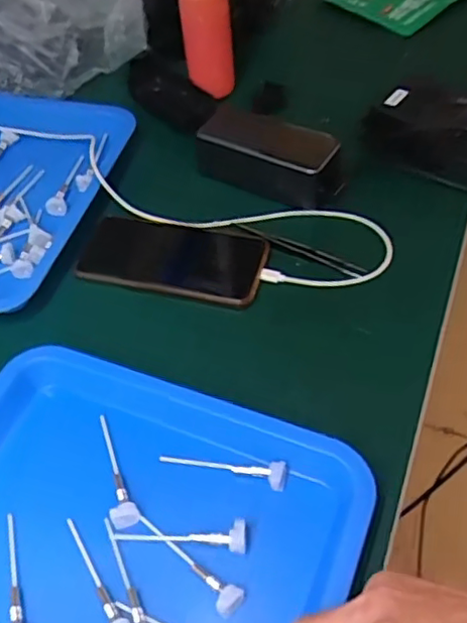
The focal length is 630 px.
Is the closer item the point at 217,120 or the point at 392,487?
the point at 392,487

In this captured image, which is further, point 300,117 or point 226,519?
point 300,117

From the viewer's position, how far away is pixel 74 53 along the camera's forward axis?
70.1cm

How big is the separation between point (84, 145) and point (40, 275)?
0.19 metres

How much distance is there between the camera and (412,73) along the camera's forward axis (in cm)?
82.2

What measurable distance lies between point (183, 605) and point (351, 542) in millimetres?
114

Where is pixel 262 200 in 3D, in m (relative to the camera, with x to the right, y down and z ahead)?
(0.028, -0.107, 0.610)

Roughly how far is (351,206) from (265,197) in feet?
0.27

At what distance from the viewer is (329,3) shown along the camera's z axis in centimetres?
85.4

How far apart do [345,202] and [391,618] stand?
378 millimetres

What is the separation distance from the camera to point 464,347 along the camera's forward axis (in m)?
1.41

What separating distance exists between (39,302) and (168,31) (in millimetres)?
403

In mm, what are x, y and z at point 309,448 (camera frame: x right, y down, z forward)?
(50, 91, 419)

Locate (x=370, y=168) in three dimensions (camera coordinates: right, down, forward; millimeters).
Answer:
(132, -138, 616)

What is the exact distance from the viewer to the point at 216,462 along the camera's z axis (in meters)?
0.44

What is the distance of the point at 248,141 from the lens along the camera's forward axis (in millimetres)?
616

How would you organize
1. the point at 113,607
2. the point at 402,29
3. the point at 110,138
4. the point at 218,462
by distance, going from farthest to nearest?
the point at 402,29
the point at 110,138
the point at 218,462
the point at 113,607

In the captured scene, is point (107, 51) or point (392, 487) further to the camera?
point (107, 51)

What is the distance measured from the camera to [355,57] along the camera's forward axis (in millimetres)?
806

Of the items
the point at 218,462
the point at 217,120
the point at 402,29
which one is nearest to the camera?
the point at 218,462

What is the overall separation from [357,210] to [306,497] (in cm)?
28.1

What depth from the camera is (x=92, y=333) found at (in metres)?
0.54

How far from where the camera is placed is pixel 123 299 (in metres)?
0.55
